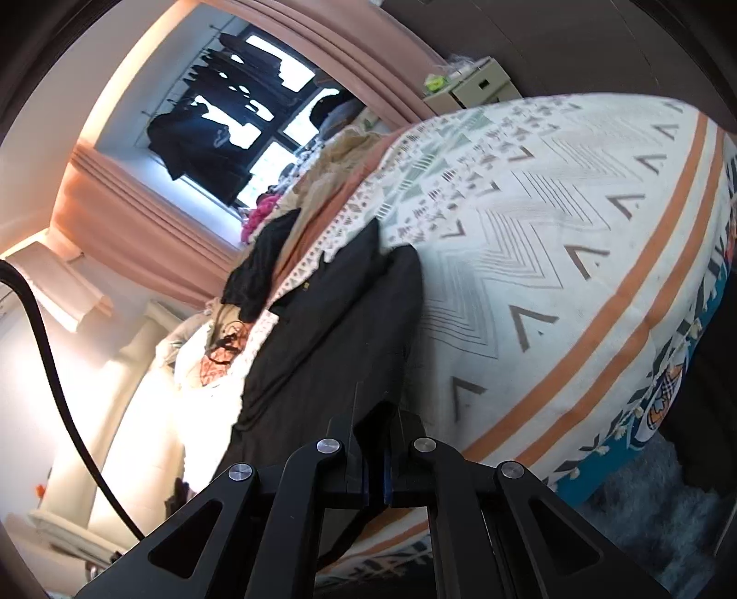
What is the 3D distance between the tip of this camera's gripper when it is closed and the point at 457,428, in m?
0.121

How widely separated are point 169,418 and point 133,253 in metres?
1.225

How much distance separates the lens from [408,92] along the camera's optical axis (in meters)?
1.294

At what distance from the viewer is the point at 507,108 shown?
456 mm

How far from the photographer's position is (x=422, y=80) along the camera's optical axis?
128.2 cm

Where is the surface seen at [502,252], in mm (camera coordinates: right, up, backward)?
(138, 67, -273)

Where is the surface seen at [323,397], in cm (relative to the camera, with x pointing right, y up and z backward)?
(-6.7, -11.4, -37.8)

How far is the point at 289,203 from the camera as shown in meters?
1.684

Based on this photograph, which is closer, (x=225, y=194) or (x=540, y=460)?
(x=540, y=460)

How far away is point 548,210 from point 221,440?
3.178ft

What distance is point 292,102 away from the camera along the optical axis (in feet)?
5.274

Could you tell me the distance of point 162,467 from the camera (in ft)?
3.027

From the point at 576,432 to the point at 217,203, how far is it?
287.3 cm

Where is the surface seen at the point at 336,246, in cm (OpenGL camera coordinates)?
(-10.7, 20.7, -82.3)

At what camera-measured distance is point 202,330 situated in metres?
1.307

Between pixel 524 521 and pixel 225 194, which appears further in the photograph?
pixel 225 194

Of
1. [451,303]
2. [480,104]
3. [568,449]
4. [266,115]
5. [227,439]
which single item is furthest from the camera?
[266,115]

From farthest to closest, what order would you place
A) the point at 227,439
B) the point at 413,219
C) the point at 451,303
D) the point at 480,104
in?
the point at 480,104 → the point at 227,439 → the point at 413,219 → the point at 451,303

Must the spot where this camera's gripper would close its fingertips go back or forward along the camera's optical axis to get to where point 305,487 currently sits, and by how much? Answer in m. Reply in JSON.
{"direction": "back", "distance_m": 0.067}

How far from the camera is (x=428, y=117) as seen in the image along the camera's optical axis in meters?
1.392

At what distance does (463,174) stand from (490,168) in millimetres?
67

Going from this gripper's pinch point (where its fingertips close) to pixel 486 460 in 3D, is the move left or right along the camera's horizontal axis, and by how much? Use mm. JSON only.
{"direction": "right", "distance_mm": 84}

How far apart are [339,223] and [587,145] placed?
76.3cm

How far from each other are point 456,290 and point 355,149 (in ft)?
3.917

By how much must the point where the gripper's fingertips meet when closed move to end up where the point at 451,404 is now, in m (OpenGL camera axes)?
(0.067, -0.040, -0.100)

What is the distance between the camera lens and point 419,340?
0.301 meters

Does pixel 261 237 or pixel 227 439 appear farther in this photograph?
pixel 261 237
